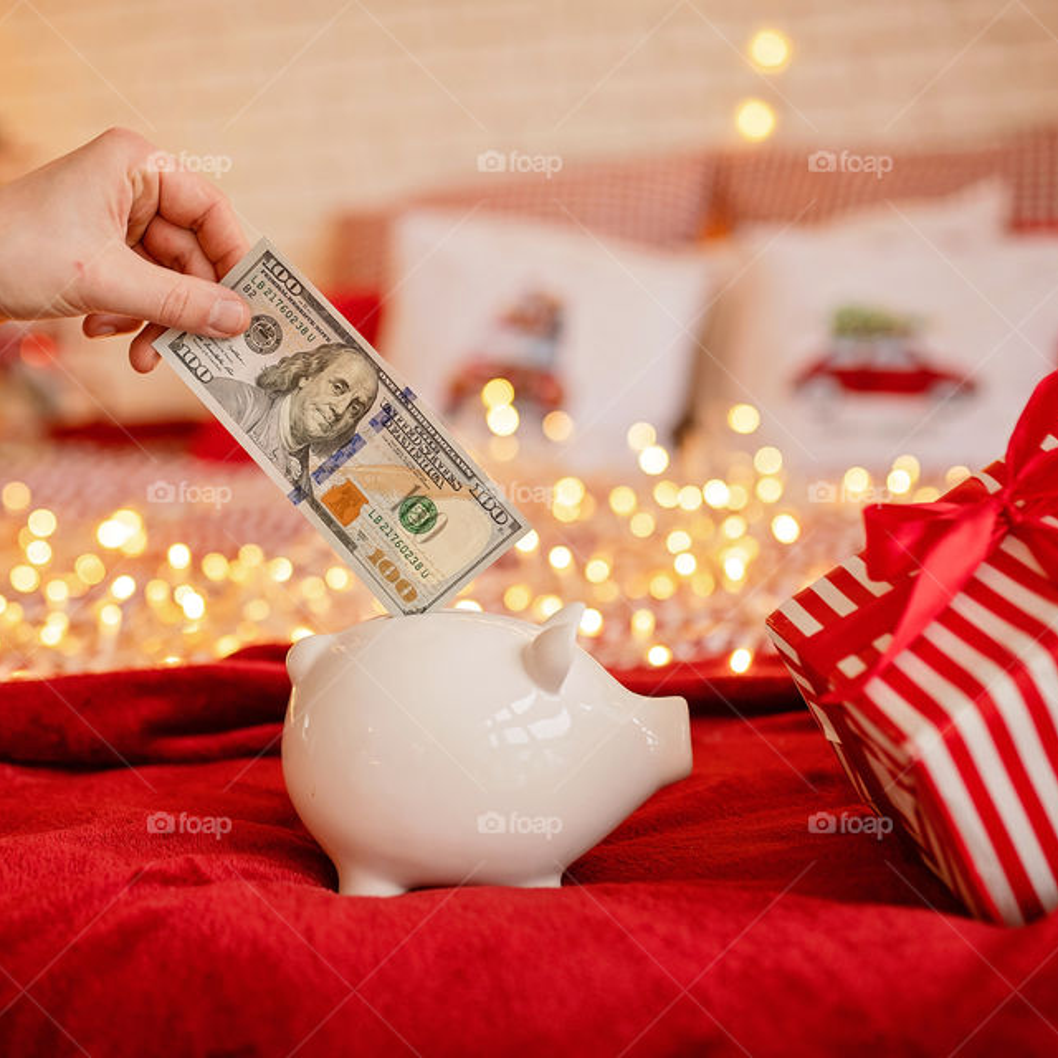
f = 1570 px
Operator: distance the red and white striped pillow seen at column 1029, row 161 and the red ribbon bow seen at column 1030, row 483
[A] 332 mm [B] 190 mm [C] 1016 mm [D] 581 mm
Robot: C
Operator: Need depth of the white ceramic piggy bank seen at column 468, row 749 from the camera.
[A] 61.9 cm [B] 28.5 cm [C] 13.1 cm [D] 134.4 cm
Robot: A
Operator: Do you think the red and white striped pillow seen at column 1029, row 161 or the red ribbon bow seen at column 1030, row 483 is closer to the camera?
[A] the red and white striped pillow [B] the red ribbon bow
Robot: B
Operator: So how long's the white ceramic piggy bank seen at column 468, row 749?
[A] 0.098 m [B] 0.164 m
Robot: B
